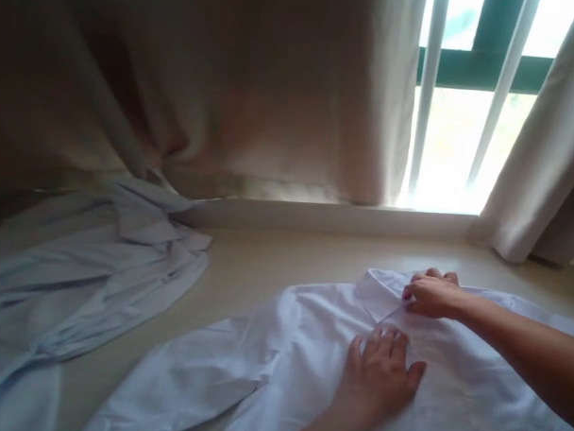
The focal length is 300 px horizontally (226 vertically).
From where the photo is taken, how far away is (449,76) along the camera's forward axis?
53.1cm

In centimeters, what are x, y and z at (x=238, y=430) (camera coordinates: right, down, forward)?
(-6.2, 31.9, 32.1)

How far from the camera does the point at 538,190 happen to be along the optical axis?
0.418m

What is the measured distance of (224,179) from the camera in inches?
29.19

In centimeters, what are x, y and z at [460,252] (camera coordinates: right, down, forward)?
(42.3, 11.0, 66.7)

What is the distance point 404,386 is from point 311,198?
0.545m

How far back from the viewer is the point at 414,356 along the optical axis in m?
0.364

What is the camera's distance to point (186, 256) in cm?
66.8

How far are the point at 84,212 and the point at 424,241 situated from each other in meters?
0.734

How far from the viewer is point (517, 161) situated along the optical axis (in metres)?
0.455

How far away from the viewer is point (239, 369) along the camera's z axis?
40.7cm

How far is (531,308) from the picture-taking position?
0.397 meters

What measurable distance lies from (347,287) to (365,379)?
22.4 centimetres

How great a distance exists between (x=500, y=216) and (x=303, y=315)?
0.451 m

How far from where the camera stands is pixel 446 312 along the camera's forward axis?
31.8cm

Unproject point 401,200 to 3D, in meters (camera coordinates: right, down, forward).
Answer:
(0.261, -0.056, 0.697)

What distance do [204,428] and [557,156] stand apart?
67.8 centimetres
